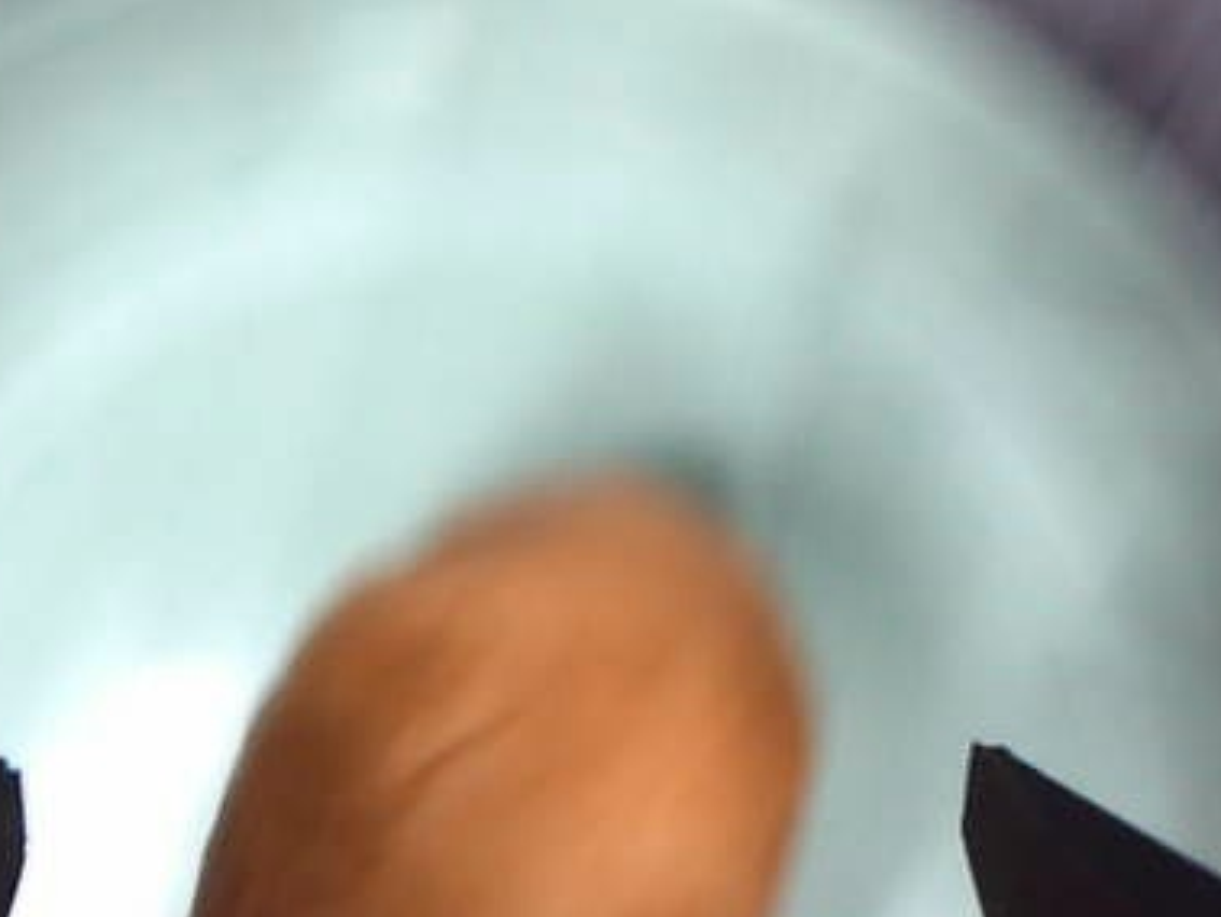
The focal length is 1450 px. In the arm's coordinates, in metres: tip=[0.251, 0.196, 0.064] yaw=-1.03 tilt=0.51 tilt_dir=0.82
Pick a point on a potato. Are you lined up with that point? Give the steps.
Potato: pixel (479, 896)
Where the gripper would land: (506, 803)
Error right in the picture ≈ 0.001 m
Error up in the picture ≈ -0.004 m
Picture right, in the arm's axes = (cos(yaw), sin(yaw)) = (cos(-1.03), sin(-1.03)) = (0.515, -0.857)
Picture up, in the arm's axes = (-sin(yaw), cos(yaw)) = (0.857, 0.515)
Move = error right × picture right + error up × picture up = 0.001 × (0.515, -0.857) + (-0.004) × (0.857, 0.515) = (-0.003, -0.003) m
Target = tip + move = (0.251, 0.196) + (-0.003, -0.003) = (0.248, 0.193) m
Distance to move = √((-0.003)² + (-0.003)²) = 0.004 m
Lined up (within 0.02 m)? 0.004 < 0.02, so yes
